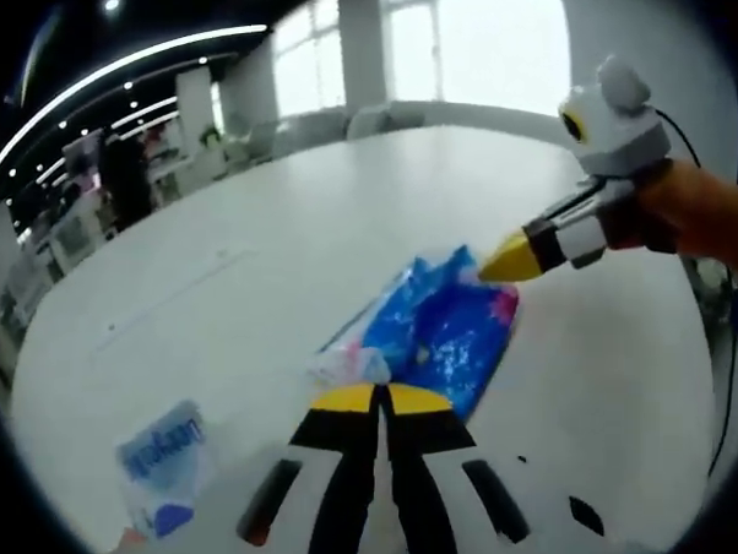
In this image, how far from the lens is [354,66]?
2188 millimetres

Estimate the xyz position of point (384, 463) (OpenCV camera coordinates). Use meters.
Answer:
(0.007, 0.100, 0.113)

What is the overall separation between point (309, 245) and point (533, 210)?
342 mm

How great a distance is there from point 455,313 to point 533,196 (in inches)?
14.52

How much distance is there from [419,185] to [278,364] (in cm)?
39.0

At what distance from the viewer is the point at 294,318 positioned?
0.692 feet

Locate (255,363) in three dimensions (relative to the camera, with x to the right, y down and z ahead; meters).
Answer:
(-0.086, 0.065, 0.175)

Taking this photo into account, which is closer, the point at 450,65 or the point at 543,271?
the point at 543,271

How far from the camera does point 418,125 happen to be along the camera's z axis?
2181 mm

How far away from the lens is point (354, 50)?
2055 mm

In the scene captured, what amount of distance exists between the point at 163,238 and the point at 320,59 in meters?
3.413

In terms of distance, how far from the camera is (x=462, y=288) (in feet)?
0.615

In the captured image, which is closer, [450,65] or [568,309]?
[568,309]

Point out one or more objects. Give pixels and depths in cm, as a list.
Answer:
- big white table (282,242): 32.0 cm

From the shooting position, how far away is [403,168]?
558 mm

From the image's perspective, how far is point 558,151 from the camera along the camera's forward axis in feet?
2.912

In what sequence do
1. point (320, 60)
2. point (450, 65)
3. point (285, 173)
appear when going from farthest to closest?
point (320, 60) → point (450, 65) → point (285, 173)

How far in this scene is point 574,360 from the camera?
0.141 m
